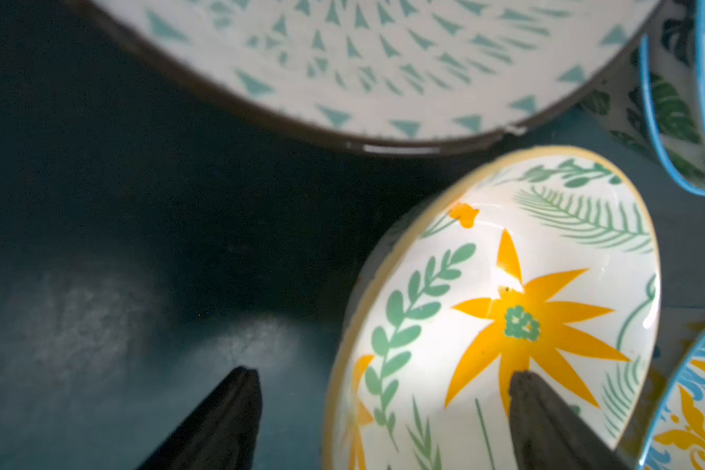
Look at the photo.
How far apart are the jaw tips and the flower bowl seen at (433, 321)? The gap is 46 millimetres.
